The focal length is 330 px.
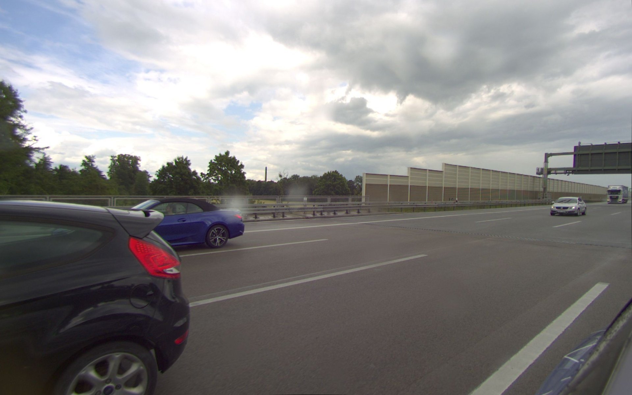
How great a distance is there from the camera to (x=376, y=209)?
89.9 feet

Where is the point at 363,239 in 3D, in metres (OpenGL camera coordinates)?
(1.70, -1.44, -10.78)

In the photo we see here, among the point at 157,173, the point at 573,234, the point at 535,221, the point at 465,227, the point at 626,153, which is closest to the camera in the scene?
the point at 573,234

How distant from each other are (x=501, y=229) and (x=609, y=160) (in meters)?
67.2

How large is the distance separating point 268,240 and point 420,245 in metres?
4.69

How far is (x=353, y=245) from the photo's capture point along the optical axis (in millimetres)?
9453

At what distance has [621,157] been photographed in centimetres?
5992

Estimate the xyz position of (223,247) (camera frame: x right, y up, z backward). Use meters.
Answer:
(-2.49, -1.44, -9.17)

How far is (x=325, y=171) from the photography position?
74355mm

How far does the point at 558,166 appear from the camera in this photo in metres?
66.4

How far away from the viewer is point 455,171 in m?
45.3

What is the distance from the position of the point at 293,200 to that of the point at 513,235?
46.0ft

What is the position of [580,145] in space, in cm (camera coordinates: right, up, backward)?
(5286, 915, -6432)

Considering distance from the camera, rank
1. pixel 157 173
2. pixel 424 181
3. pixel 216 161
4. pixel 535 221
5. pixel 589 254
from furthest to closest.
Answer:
pixel 216 161
pixel 157 173
pixel 424 181
pixel 535 221
pixel 589 254

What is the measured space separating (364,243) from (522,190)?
216 feet

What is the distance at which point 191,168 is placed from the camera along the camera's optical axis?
1777 inches

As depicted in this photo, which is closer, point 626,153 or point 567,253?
point 567,253

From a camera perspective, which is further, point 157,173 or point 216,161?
point 216,161

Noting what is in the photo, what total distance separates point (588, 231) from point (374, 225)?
27.8 ft

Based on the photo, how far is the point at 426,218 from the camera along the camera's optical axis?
19.8 meters

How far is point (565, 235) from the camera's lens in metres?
12.1

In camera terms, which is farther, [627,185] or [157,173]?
[627,185]

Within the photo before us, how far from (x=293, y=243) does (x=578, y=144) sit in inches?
3042
